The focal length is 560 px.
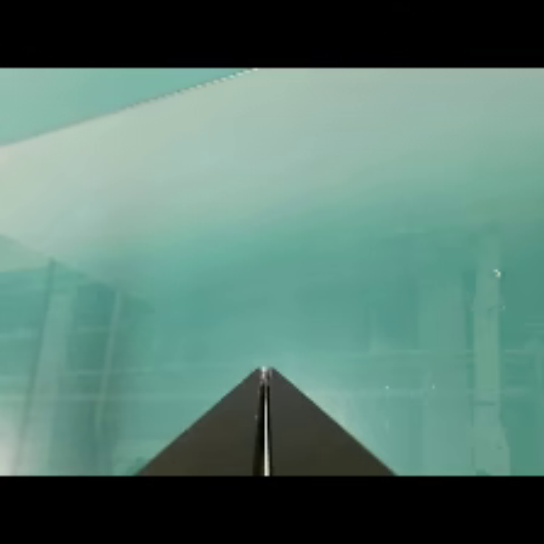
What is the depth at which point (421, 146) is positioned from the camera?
46.1 centimetres

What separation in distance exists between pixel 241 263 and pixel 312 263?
68mm

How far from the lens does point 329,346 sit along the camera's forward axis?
1.446ft

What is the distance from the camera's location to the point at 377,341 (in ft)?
1.401

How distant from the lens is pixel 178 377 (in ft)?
1.651

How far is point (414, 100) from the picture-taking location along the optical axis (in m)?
0.478

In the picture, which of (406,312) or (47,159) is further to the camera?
(47,159)

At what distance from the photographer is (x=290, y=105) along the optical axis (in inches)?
21.16

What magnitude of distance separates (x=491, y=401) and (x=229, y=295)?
22.8 centimetres

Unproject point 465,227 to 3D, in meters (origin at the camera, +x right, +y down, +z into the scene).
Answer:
(0.175, -0.057, 0.425)

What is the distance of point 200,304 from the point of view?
0.508 m

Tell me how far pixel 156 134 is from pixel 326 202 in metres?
0.225

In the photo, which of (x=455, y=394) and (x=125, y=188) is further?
(x=125, y=188)

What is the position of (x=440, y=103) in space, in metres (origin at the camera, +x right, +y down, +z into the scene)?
(0.171, -0.166, 0.466)

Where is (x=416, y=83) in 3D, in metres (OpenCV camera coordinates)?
(0.156, -0.189, 0.483)

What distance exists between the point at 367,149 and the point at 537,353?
0.217 meters

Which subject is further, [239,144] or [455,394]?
[239,144]

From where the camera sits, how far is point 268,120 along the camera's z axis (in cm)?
54.3

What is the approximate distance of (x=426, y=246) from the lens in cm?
43.4

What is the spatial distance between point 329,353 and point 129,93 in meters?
0.378
